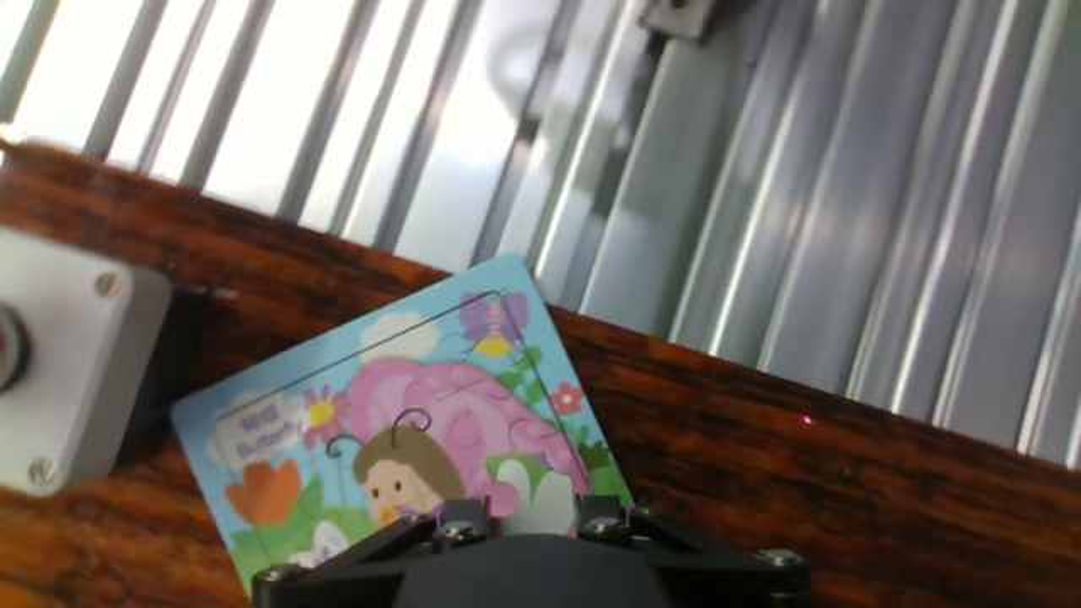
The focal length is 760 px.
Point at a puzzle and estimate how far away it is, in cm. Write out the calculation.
Position in the image: (418, 411)
Edges: (221, 533), (574, 376)
Apparent size = √((574 - 221)² + (533 - 376)²) = 386 px
Physical size ≈ 14.8 cm
Depth = focal length × physical size / apparent size = 760 × 14.8 / 386 = 29.1 cm
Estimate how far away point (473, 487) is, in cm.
29.9
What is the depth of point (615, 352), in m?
0.312
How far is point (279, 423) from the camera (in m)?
0.296
